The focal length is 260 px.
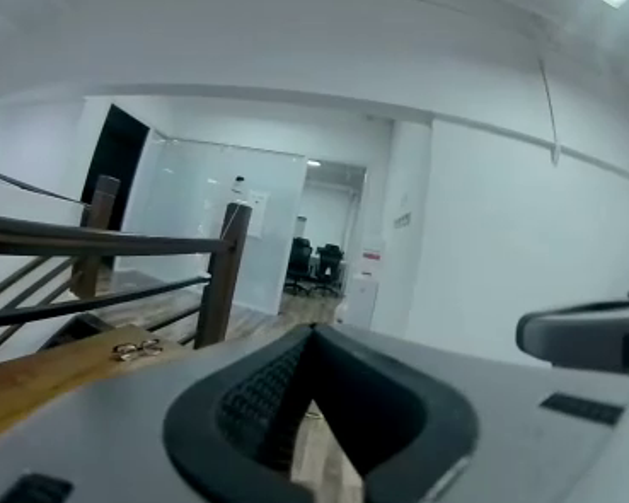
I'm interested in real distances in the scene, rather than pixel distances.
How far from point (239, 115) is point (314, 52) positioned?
2.41 meters

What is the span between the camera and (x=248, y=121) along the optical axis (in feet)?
11.70

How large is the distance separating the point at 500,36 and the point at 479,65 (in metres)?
0.48

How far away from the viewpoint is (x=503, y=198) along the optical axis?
154.4 centimetres

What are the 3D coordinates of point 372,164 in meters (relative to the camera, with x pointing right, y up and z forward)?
(0.839, 1.219, 3.470)

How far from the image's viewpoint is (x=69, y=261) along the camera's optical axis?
5.833ft

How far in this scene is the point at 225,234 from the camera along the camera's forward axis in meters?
1.71

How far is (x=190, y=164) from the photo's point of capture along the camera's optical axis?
3.75 metres

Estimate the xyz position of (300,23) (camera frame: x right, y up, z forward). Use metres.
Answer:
(-0.098, 1.824, 1.564)

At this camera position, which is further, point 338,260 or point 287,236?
point 338,260

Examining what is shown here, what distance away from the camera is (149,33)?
166.0 centimetres

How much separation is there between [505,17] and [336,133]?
2540 millimetres

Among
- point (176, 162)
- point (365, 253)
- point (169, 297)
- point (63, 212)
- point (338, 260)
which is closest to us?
point (63, 212)

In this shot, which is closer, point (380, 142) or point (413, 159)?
point (413, 159)

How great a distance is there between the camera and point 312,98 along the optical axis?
5.385 ft

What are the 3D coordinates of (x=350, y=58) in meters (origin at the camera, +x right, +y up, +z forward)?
(0.280, 1.398, 1.546)

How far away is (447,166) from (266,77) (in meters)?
1.46

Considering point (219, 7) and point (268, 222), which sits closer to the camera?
point (219, 7)

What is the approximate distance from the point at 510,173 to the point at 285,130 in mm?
3014

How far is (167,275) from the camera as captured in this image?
12.169ft

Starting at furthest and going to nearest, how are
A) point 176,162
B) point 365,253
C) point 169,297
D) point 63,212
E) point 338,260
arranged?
point 338,260 > point 176,162 > point 169,297 > point 365,253 > point 63,212

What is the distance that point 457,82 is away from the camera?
4.889ft

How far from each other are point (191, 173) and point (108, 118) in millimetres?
1512
